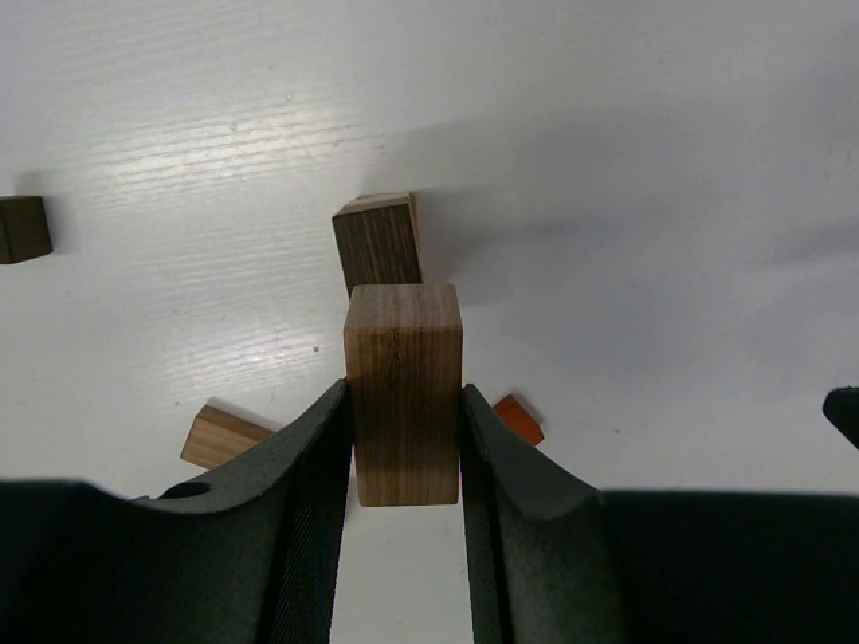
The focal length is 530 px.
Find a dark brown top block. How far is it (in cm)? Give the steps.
Position in the image: (379, 242)
Edges: (338, 248), (416, 235)
Size in pixels = √((416 − 338)² + (248 − 235)²) = 79 px
Real size ≈ 3.0 cm
Depth = focal length × real size ÷ size in pixels = 530 × 3.0 ÷ 79 = 20.1 cm
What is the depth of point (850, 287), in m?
0.292
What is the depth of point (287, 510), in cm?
8.1
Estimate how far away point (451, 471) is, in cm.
15.2
